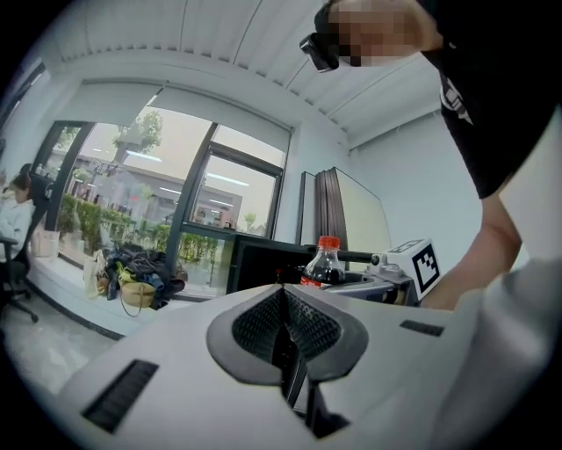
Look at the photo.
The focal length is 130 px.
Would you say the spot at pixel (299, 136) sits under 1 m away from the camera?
No
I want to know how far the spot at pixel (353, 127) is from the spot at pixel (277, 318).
2.47 m
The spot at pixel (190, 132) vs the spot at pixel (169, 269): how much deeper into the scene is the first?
0.20 m
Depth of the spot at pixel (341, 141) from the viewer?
1.79 m
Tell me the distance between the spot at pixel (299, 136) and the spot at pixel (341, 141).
0.85 m
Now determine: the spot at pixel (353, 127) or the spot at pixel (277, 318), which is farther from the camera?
The spot at pixel (353, 127)
